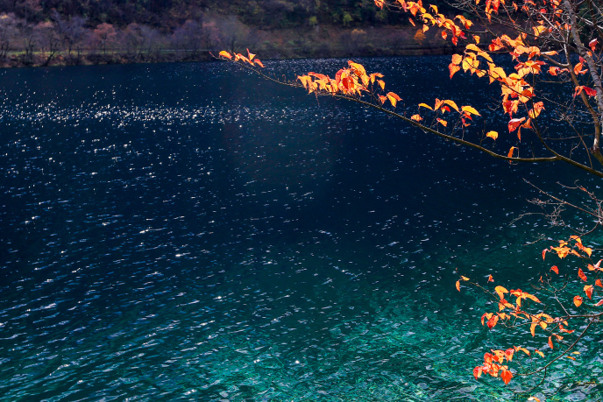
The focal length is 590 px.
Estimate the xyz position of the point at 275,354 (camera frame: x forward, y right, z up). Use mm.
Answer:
(18614, -821, -4873)

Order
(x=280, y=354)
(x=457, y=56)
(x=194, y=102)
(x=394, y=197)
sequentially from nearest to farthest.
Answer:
(x=457, y=56)
(x=280, y=354)
(x=394, y=197)
(x=194, y=102)

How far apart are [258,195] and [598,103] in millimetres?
30549

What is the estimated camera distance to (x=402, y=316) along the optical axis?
2100 centimetres

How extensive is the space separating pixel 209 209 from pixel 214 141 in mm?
20622

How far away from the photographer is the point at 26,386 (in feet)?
55.2

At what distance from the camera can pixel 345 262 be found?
1030 inches

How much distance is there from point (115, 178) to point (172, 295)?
70.6 feet

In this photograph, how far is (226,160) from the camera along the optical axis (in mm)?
47266

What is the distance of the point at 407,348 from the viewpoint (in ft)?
61.4

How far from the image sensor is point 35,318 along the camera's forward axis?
69.6 feet

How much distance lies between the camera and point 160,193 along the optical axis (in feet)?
126

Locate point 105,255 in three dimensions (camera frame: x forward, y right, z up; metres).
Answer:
(27.76, -9.21, -2.56)

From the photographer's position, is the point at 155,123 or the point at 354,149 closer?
the point at 354,149

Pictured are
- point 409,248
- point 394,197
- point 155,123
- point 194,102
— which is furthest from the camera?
point 194,102

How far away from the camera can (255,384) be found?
16.8 meters

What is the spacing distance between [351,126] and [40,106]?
3842cm

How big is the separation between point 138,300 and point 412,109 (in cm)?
4624

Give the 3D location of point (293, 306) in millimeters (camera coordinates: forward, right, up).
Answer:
(22142, -314, -3960)

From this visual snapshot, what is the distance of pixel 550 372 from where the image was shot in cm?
1670

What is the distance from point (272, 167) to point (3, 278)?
23187 millimetres

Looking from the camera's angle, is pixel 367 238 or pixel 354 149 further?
pixel 354 149

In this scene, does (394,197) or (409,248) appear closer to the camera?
(409,248)
